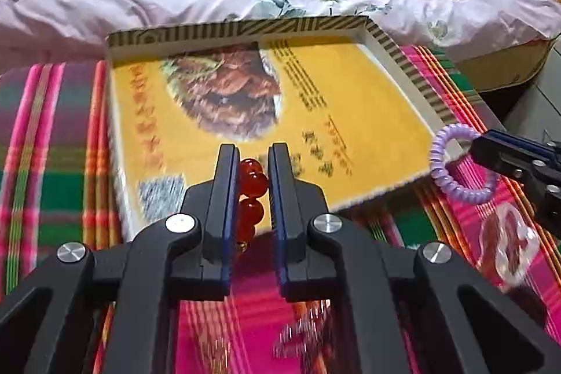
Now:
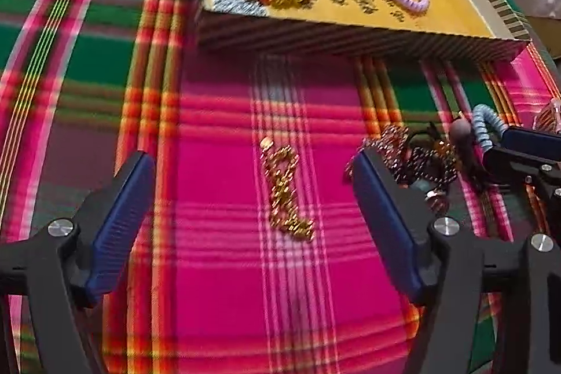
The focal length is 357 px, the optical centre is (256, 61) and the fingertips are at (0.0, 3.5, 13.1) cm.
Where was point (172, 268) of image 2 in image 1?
out of view
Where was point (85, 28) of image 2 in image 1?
[40, 251]
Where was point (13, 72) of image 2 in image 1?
out of view
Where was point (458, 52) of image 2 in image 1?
[391, 194]
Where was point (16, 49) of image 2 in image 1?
out of view
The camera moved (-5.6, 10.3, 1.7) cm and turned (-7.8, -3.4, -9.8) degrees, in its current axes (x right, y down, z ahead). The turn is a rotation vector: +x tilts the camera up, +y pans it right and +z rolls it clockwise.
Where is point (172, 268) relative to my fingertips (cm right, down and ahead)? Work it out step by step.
Match in image 1: out of view, so can't triangulate
Depth: about 13.2 cm
Right of the camera: about -3.6 cm
Down from the camera: about 8.9 cm
From the fingertips = (right, down, depth) - fingertips = (-3.6, 8.9, 13.2) - (0.0, 3.5, 13.1) = (-3.6, 5.4, 0.1) cm
Is that point where the fingertips would close? no
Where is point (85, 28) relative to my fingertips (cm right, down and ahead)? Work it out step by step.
Match in image 1: (40, 251)
Lens distortion: too large to triangulate
Depth: about 20.2 cm
Right of the camera: about -10.5 cm
Down from the camera: about -2.0 cm
From the fingertips = (right, down, depth) - fingertips = (-10.5, -2.0, 20.2) - (0.0, 3.5, 13.1) = (-10.5, -5.5, 7.1) cm
Is that point where the fingertips would close? no
